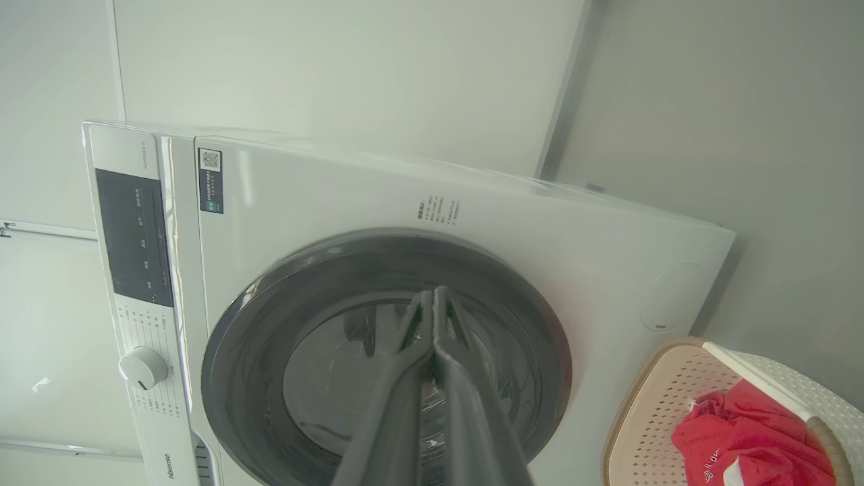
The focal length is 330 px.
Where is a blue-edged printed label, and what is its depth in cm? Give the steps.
Pixel: (208, 156)
Edge pixels: (209, 149), (211, 211)
Size in pixels = √((211 - 209)² + (211 - 149)²) = 62 px
True size ≈ 6.5 cm
Depth = focal length × true size / size in pixels = 330 × 6.5 / 62 = 34.6 cm
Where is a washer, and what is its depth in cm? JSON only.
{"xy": [277, 238], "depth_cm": 37.0}
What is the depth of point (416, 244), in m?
0.35
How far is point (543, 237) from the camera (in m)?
0.41
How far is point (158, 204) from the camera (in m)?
0.38
